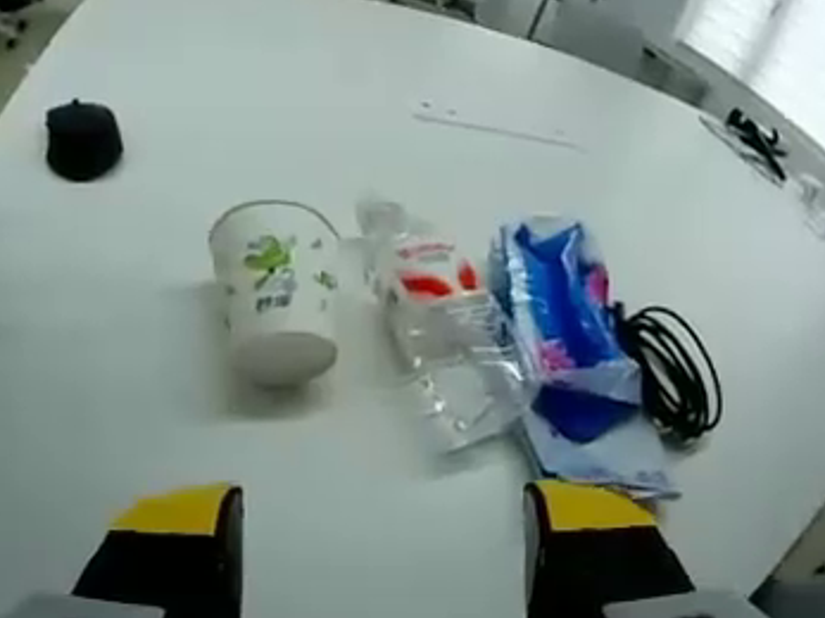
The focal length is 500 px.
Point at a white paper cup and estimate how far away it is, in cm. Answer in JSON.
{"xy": [276, 291], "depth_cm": 23.4}
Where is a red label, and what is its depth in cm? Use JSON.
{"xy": [431, 281], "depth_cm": 27.9}
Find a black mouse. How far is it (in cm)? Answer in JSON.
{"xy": [86, 139], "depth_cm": 32.1}
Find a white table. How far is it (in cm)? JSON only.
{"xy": [200, 103], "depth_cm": 45.8}
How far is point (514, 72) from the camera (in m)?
0.889
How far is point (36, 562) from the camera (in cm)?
14.9
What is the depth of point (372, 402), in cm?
27.1
